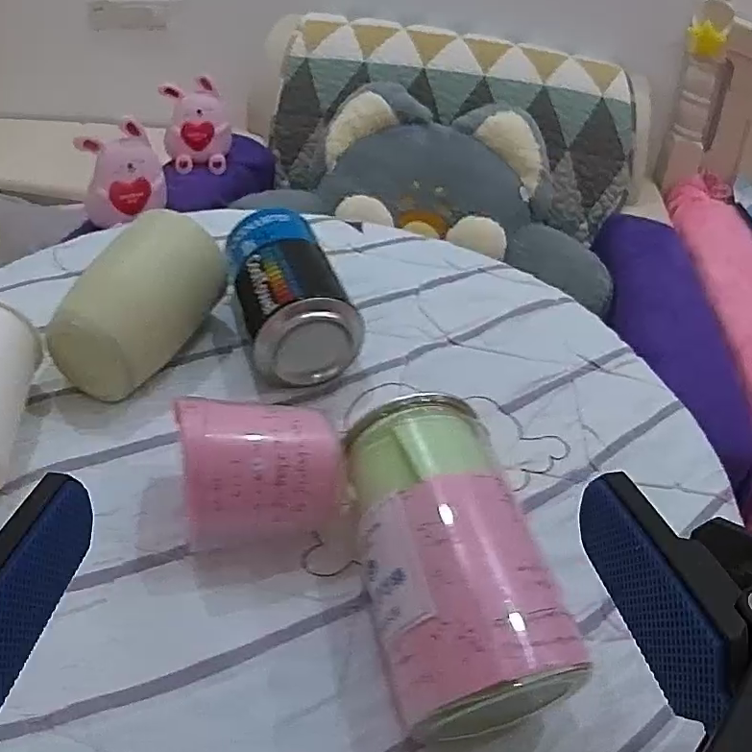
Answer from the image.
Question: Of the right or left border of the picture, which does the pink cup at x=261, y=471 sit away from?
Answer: Right

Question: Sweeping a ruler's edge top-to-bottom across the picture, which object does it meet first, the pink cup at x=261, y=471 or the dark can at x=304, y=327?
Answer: The dark can

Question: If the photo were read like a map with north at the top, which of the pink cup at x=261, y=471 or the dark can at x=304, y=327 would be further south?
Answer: The pink cup

